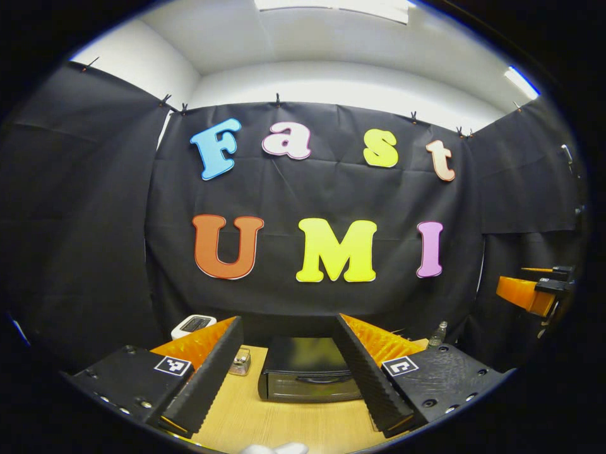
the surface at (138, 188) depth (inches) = 24.7
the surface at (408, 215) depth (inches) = 30.6
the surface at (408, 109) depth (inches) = 33.9
